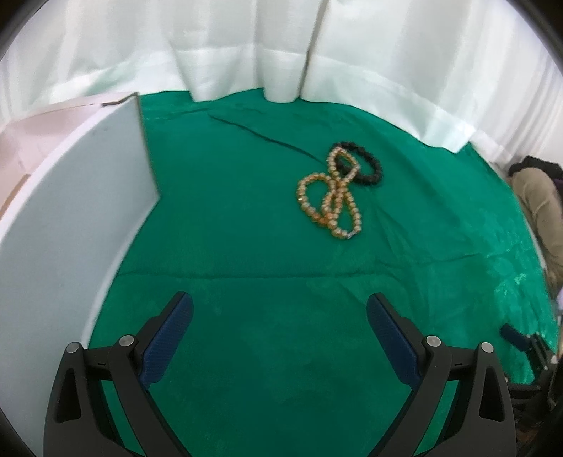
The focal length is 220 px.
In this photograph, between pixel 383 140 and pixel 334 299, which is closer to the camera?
pixel 334 299

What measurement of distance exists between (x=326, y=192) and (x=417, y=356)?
0.552 feet

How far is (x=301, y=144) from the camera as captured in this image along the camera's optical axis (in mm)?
248

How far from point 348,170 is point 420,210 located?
9.9cm

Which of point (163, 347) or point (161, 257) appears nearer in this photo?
point (163, 347)

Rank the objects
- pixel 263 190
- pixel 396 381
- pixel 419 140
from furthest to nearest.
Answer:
pixel 419 140, pixel 263 190, pixel 396 381

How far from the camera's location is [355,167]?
225 mm

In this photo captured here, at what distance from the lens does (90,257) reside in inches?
3.73

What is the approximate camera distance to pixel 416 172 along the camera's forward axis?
0.871 feet

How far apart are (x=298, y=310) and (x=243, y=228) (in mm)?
73

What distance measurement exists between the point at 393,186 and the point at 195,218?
21.9 centimetres

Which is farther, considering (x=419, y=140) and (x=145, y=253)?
(x=419, y=140)

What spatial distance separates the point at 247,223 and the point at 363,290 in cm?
10.3

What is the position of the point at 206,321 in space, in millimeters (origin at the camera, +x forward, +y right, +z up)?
(121, -46, -58)

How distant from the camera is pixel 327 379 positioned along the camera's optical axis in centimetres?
11.1

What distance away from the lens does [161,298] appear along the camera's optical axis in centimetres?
12.3

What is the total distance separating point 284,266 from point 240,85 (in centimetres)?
32.4

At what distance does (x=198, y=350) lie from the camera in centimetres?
10.9

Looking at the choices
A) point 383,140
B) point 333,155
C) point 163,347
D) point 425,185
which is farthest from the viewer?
point 383,140

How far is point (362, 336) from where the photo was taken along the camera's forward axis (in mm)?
131

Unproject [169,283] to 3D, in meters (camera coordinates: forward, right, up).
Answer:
(0.130, -0.075, -0.037)

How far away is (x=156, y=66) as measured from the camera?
0.256 metres

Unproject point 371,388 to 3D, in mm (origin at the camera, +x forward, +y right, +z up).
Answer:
(108, 61, -107)
